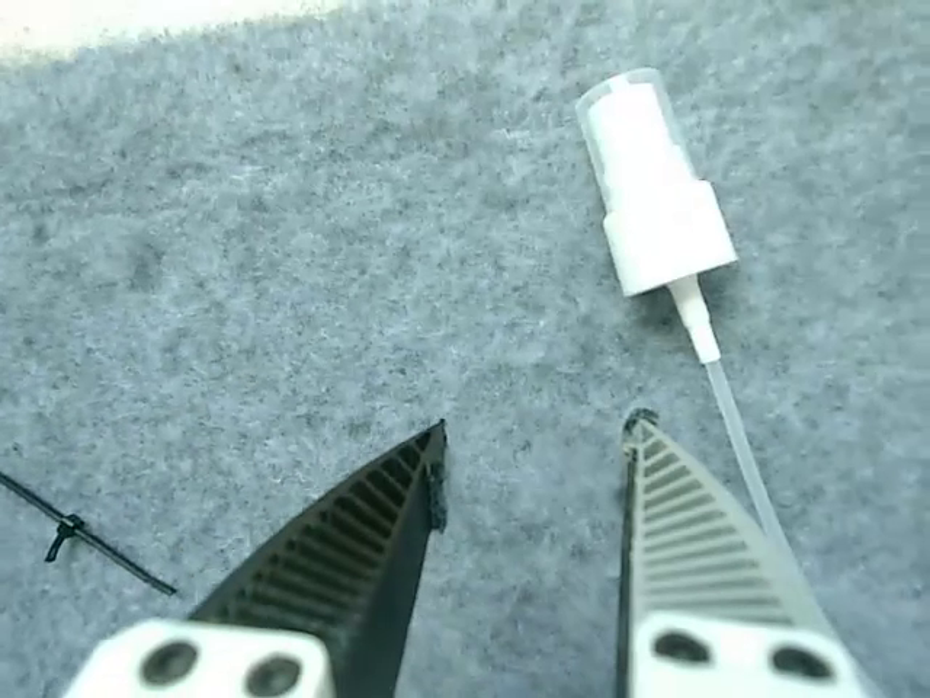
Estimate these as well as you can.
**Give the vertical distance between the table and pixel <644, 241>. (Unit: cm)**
~1.9 cm

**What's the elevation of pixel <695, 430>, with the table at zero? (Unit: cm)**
~0.0 cm

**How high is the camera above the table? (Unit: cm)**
~14.9 cm

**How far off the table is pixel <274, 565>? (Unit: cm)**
~6.5 cm

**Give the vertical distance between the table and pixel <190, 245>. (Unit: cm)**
~0.0 cm

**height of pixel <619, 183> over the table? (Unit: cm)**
~1.5 cm

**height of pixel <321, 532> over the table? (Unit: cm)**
~5.6 cm

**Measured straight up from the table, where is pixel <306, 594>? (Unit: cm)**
~6.8 cm

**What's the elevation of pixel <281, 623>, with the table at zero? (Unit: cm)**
~7.4 cm

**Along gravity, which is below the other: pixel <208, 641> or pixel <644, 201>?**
pixel <644, 201>

